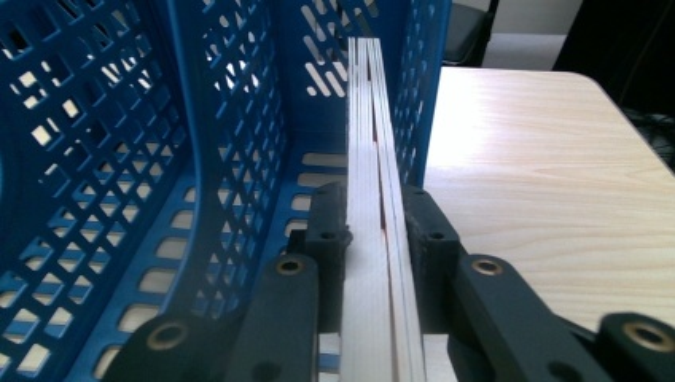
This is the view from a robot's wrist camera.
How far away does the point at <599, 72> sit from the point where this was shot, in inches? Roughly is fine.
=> 47 inches
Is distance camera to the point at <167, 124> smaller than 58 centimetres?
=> Yep
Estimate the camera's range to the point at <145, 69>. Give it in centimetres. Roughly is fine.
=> 22 centimetres
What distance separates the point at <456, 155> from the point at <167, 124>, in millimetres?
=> 232 millimetres
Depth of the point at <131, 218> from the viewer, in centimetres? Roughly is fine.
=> 23 centimetres
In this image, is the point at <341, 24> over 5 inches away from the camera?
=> Yep
